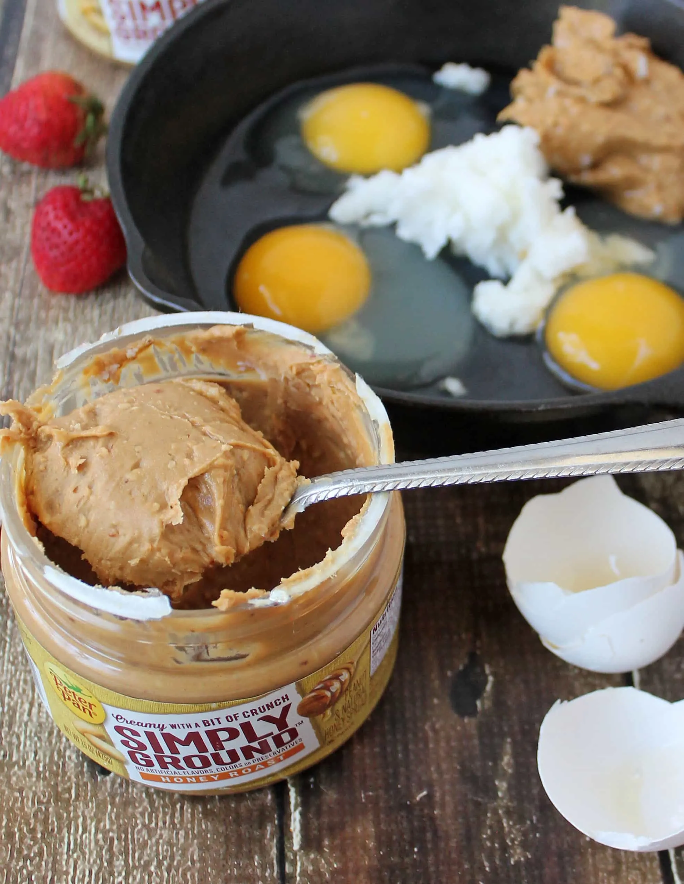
How wide is the raw egg @ (x=302, y=278), so I know how far to open the claw?
1) 9 centimeters 2) 2 centimeters 3) 18 centimeters 4) 4 centimeters
4

Is the breadth of the white eggshell @ (x=585, y=559) smaller than 2.2 centimeters?
1) Yes 2) No
2

width of the red strawberry @ (x=76, y=239)?
1) 2 centimeters 2) 3 centimeters
2

Can you tell how far the raw egg @ (x=302, y=278) is from the camera?
1) 196 centimeters 2) 92 centimeters 3) 43 centimeters
3

